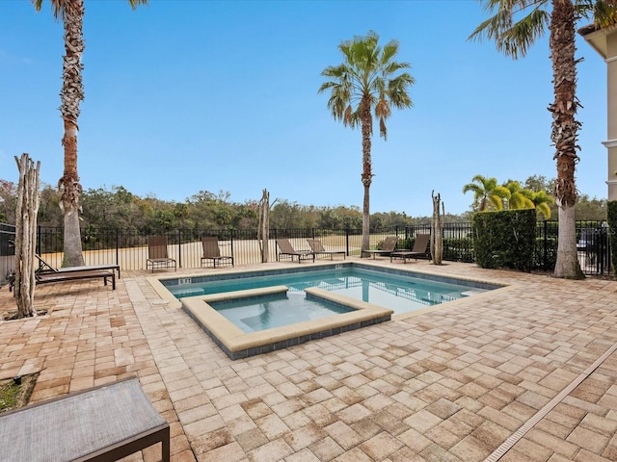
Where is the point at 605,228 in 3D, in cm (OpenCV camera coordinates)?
(798, -6, 847)

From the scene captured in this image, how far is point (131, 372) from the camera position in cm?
293

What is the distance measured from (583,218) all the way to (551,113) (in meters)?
22.4

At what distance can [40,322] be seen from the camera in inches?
176

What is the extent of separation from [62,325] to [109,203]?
2256 cm

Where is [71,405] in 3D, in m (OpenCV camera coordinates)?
(-1.31, 0.97, 1.75)

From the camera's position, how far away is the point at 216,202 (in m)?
31.3

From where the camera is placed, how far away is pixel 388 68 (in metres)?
13.3

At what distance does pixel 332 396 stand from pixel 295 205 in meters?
29.0

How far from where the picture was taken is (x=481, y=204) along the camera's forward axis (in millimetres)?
20734

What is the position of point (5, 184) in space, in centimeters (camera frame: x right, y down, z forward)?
(-1960, -302, 2041)

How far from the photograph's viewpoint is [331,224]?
31844 mm

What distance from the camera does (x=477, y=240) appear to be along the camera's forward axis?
32.1ft

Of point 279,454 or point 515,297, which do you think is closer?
point 279,454

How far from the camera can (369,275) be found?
10422 millimetres

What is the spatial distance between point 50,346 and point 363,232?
11691 millimetres

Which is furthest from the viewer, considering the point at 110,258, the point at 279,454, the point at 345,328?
the point at 110,258

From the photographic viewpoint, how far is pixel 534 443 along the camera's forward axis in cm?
195

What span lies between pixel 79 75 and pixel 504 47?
1215cm

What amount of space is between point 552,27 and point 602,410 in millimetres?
9298

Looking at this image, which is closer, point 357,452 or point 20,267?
point 357,452

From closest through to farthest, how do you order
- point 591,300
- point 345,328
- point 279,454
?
1. point 279,454
2. point 345,328
3. point 591,300

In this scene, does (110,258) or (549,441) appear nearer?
(549,441)
